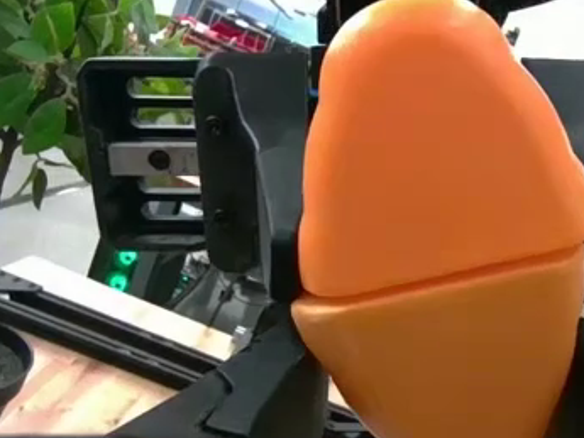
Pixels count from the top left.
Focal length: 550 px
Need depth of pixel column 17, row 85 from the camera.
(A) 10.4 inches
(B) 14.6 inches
B
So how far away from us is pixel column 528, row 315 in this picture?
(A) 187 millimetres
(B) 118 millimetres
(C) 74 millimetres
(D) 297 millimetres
C
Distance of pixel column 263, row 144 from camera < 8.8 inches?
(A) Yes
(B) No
A
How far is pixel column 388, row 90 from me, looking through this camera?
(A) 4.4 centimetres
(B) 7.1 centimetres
B
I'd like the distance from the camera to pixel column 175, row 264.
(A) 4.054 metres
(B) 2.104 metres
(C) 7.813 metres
B
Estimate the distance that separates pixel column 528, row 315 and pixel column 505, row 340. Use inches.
0.2 inches.
